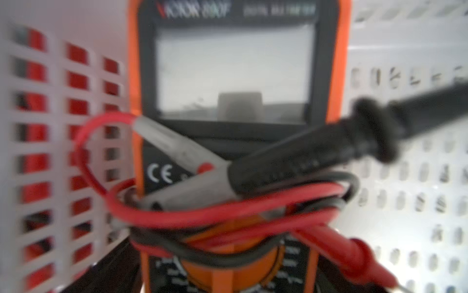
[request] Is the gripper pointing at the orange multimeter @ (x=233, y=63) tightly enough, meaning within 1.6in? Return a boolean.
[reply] False
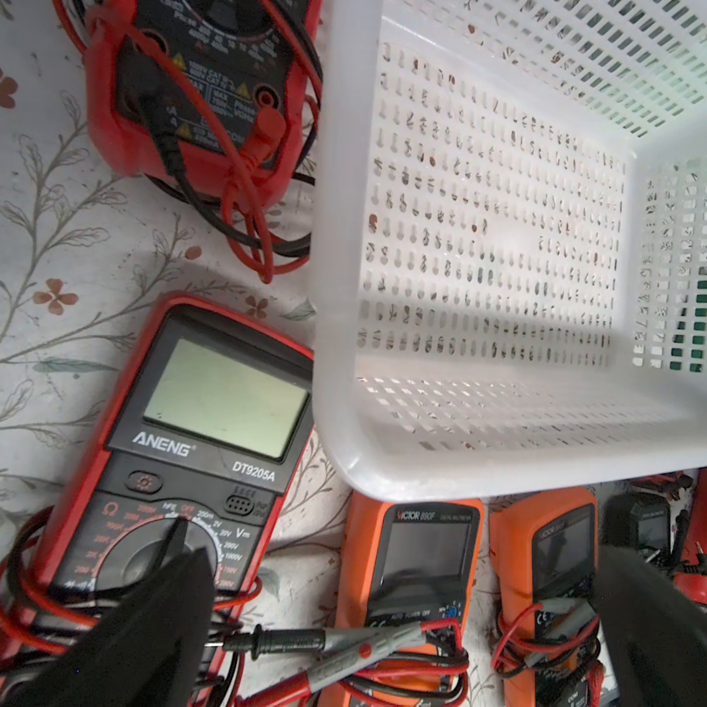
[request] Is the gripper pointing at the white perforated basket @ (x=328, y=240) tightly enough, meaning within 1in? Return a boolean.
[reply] False
